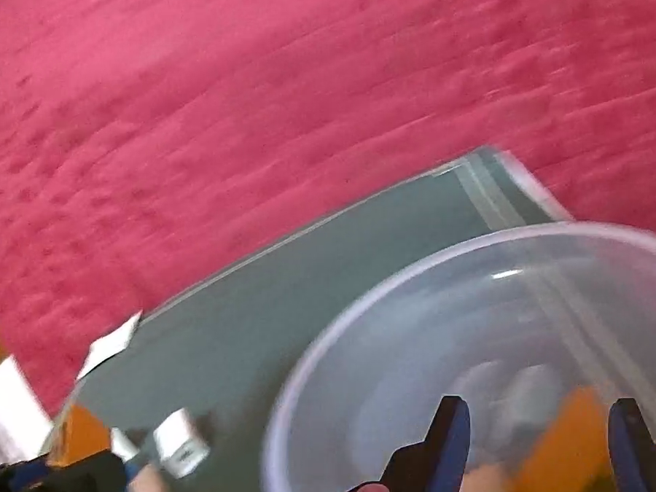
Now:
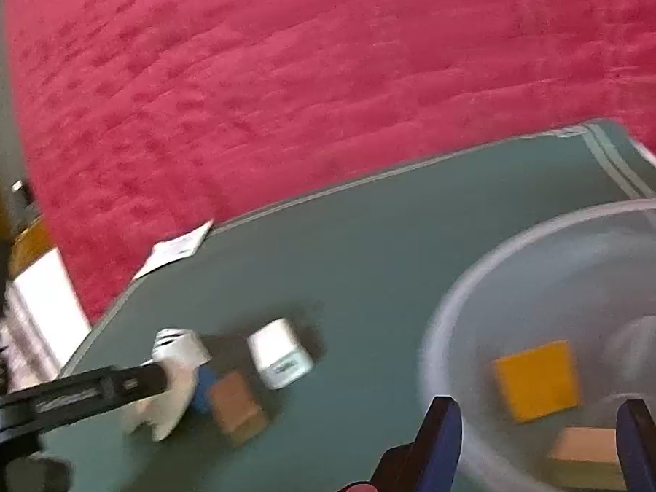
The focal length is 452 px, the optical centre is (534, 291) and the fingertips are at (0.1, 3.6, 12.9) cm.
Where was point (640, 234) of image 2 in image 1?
[491, 270]
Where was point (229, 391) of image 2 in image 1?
[146, 483]
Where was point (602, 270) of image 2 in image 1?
[449, 317]
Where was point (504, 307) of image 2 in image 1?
[352, 373]
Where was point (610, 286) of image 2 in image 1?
[456, 334]
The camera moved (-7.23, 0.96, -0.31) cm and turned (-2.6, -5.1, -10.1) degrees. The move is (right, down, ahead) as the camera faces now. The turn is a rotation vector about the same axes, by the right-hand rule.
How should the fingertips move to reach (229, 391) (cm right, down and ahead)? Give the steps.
Match in image 1: (146, 483)
Lens distortion: too large to triangulate
Estimated depth ≈ 23.7 cm
Right of the camera ≈ -19.6 cm
Down from the camera ≈ 6.4 cm
Offset = (right, down, depth) - fingertips = (-19.6, 6.4, 23.7) - (0.1, 3.6, 12.9) = (-19.7, 2.8, 10.8) cm
Between the fingers? no
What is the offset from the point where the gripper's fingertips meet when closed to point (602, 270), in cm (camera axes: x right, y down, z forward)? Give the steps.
Match in image 1: (449, 317)
Lens distortion: small
Corrected for the turn = (449, 317) rotated by (2.6, 5.1, 10.1) degrees = (489, 285)
Shift in x = 489 - 602 = -113 px
Pixels from centre = 489 - 534 = -45 px
Depth = (focal length * move right - pixels from centre * move ahead) / shift = (452 * (-7.23) - (-45) * (-0.31)) / (-113) = (-3267.96 - 13.95) / (-113) = -3281.91 / (-113) = 29.0 cm
Right of the camera = (x - centre x) * depth / focal length = (602 - 534) * 29.0 / 452 = 4.4 cm
Down from the camera = (y - centre y) * depth / focal length = (270 - 291) * 29.0 / 452 = -1.3 cm
Offset = (right, down, depth) - fingertips = (4.4, -1.3, 29.0) - (0.1, 3.6, 12.9) = (4.3, -4.9, 16.1) cm
Between the fingers? no
